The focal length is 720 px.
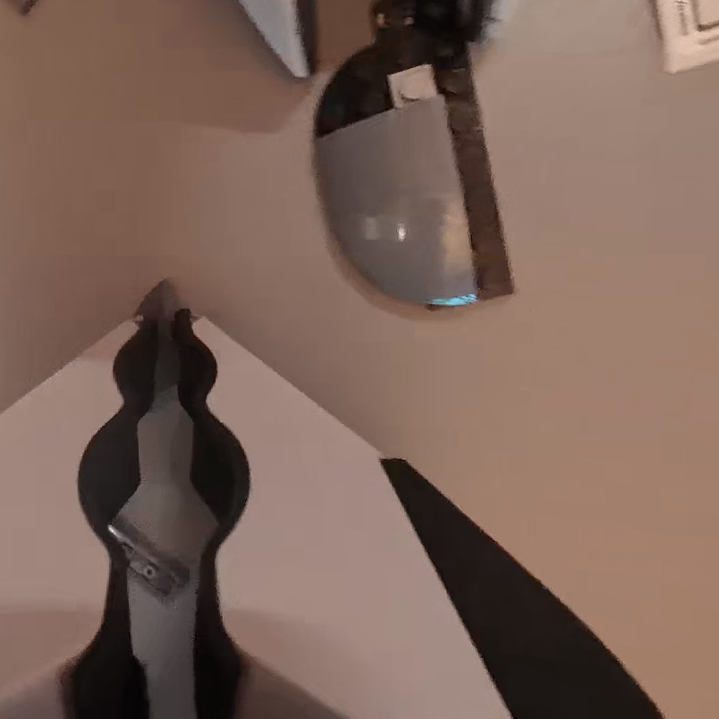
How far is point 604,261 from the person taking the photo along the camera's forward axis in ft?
0.538

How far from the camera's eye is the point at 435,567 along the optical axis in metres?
0.084

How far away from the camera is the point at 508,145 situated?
16.2cm

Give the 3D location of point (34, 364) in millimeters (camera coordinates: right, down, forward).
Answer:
(-79, 1, 160)

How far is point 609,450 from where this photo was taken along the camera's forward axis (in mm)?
166

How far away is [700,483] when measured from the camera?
0.166 meters

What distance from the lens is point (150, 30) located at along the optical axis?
15.8 centimetres

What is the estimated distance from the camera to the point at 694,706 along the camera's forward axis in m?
0.168

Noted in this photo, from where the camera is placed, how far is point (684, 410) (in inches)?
6.53

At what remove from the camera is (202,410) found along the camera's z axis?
103mm
